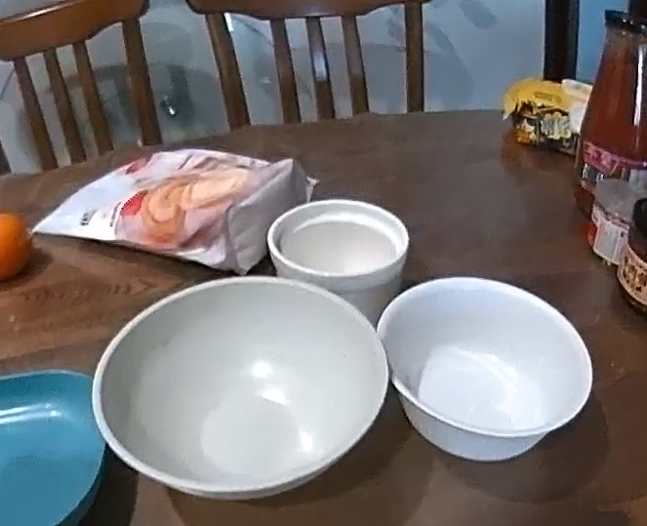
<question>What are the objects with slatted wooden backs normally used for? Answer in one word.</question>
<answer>Sitting</answer>
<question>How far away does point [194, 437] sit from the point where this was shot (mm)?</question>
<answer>Approximately 305 mm.</answer>
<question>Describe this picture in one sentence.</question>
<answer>Several bowls, a plastic food bag, some jars and an orange fruit sit on a dark wooden table with chairs behind it.</answer>
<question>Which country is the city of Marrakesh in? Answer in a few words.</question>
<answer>Morocco, in North Africa</answer>
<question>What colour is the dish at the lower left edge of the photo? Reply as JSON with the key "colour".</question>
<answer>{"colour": "teal"}</answer>
